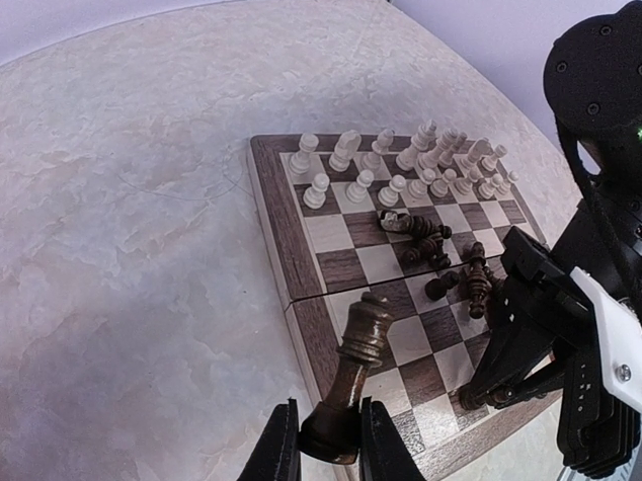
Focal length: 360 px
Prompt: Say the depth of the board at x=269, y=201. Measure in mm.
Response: The board at x=269, y=201 sits about 254 mm away.

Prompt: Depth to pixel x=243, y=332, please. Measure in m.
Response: 0.227 m.

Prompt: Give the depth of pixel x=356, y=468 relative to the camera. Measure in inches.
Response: Maybe 7.1 in.

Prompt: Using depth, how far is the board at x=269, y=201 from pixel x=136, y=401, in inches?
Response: Approximately 6.4 in.

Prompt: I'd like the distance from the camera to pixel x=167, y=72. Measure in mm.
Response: I'd say 329 mm.

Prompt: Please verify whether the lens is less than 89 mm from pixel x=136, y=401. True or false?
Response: False.

